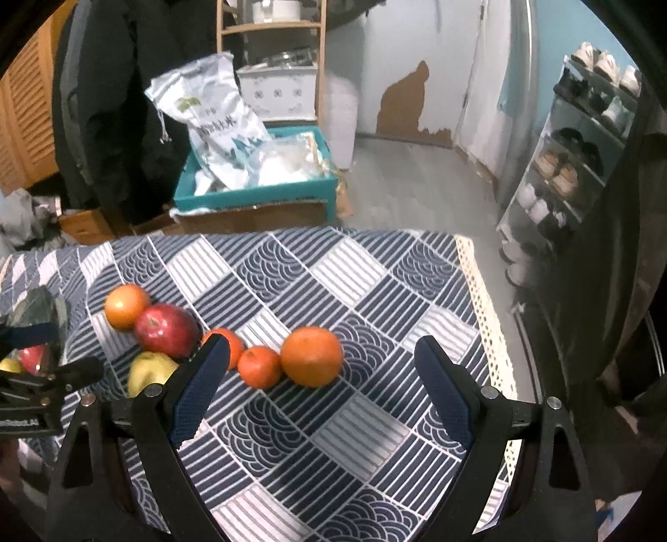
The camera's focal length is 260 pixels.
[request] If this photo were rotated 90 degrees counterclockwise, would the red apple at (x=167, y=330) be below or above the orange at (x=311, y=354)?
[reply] below
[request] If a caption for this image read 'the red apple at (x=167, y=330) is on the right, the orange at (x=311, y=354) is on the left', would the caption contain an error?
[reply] yes
